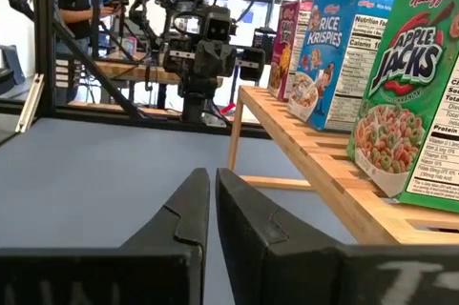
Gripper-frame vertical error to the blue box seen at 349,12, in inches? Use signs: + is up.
2.3
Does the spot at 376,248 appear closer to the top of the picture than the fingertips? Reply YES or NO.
NO.
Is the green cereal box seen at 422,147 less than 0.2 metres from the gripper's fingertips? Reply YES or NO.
YES.
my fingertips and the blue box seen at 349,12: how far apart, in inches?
10.5
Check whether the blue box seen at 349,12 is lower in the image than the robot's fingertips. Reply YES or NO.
NO.
